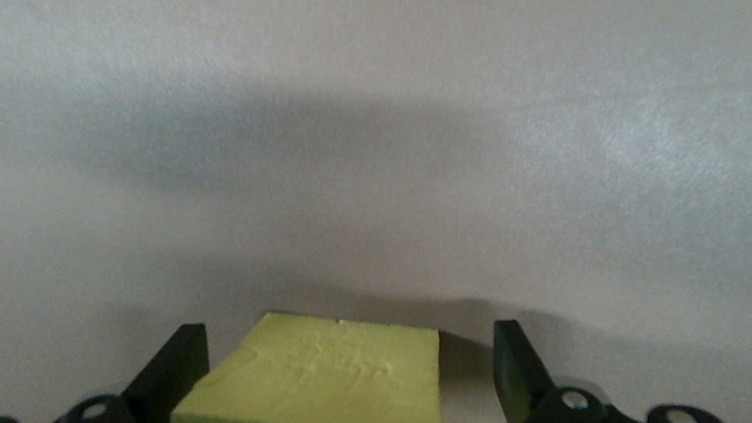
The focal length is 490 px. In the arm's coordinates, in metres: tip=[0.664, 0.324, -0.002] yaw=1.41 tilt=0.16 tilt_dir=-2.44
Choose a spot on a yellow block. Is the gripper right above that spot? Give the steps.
Yellow block: pixel (307, 384)
Where the gripper would land: (352, 327)
Offset right in the image ≈ -0.004 m
Offset up in the image ≈ 0.000 m
Image right, in the arm's axes = (cos(yaw), sin(yaw)) = (cos(1.41), sin(1.41)) = (0.160, 0.987)
Image up, in the arm's axes = (-sin(yaw), cos(yaw)) = (-0.987, 0.160)
Move = offset right × image right + offset up × image up = -0.004 × (0.160, 0.987) + 0.000 × (-0.987, 0.160) = (-0.001, -0.004) m
New position = tip + move = (0.664, 0.324) + (-0.001, -0.004) = (0.663, 0.320) m
Distance to move = √((-0.001)² + (-0.004)²) = 0.004 m
Lined up (within 0.02 m)? 0.004 < 0.02, so yes
